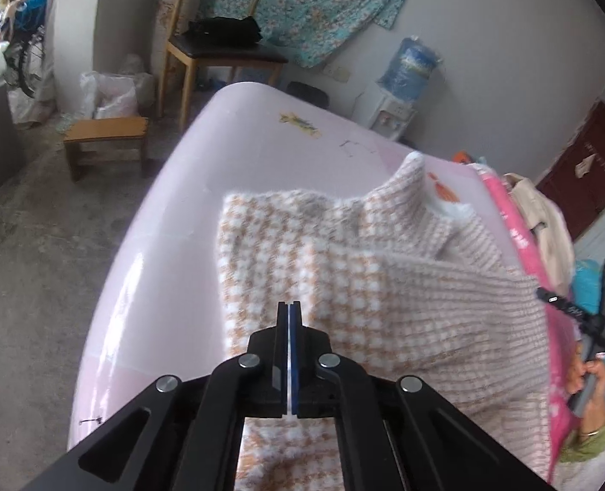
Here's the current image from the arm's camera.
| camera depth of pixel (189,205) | 21 cm |
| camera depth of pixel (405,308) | 19 cm |
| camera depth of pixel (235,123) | 30 cm |
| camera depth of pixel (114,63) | 79 cm |
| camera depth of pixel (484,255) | 32 cm |
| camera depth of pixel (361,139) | 42 cm |
